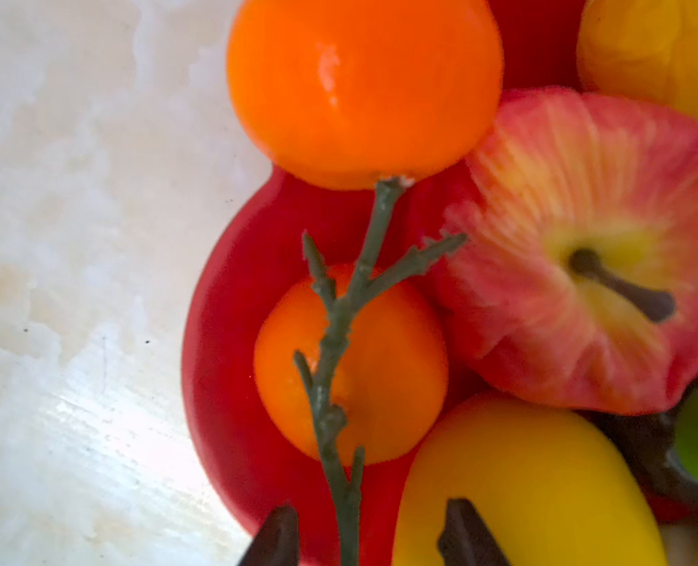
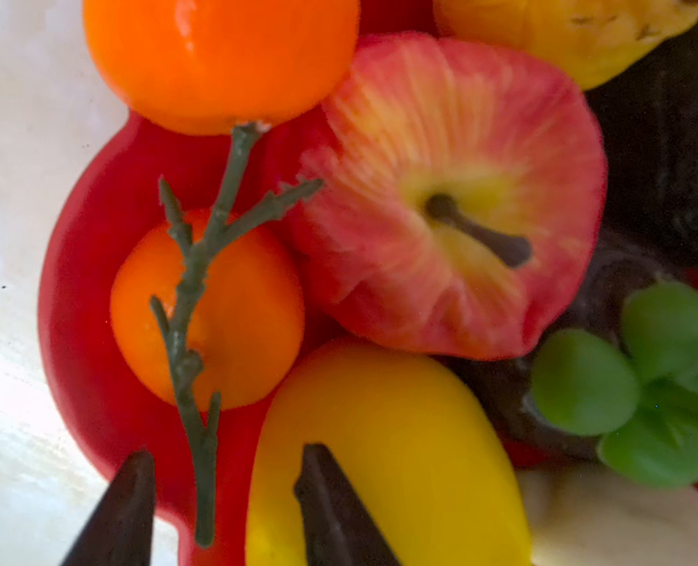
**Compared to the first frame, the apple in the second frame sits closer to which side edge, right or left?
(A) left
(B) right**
A

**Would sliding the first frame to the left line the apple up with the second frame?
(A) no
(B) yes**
B

